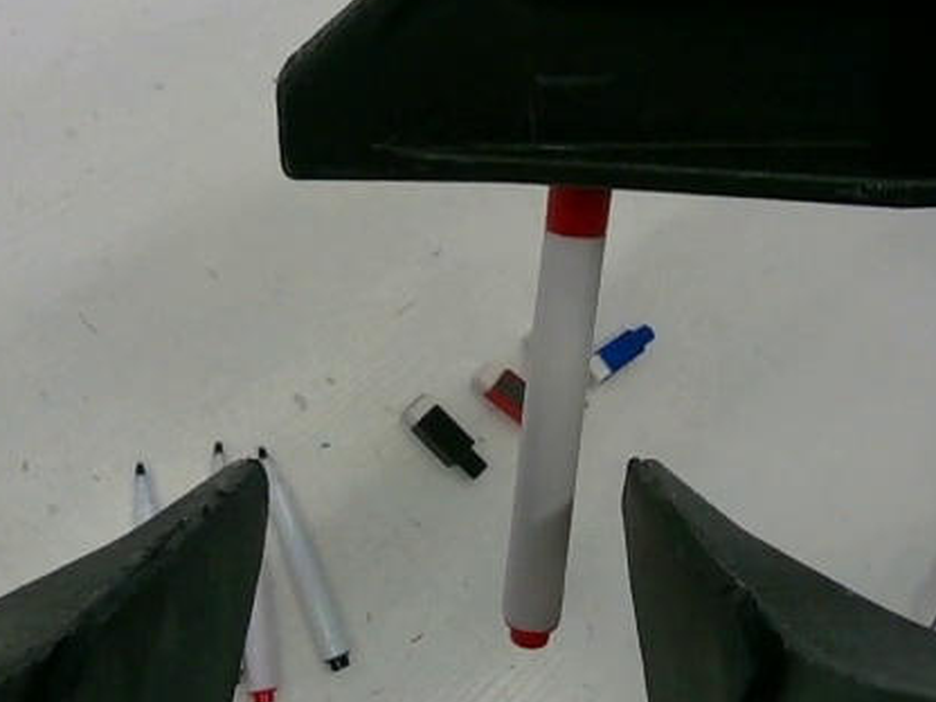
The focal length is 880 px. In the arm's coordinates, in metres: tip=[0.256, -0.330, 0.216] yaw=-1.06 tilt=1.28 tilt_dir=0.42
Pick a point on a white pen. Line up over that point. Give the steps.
White pen: pixel (304, 565)
Spot straight below the gripper: (316, 612)
Offset right in the image: about -0.005 m
Offset up in the image: about 0.017 m
Image right, in the arm's axes = (cos(yaw), sin(yaw)) = (cos(-1.06), sin(-1.06)) = (0.489, -0.872)
Image up, in the arm's axes = (-sin(yaw), cos(yaw)) = (0.872, 0.489)
Move = offset right * image right + offset up * image up = -0.005 * (0.489, -0.872) + 0.017 * (0.872, 0.489) = (0.012, 0.013) m
Target = tip + move = (0.256, -0.330) + (0.012, 0.013) = (0.268, -0.317) m
Length of the move = sqrt(0.012^2 + 0.013^2) = 0.018 m
Lined up before moving (within 0.02 m)? 0.018 < 0.02, so yes
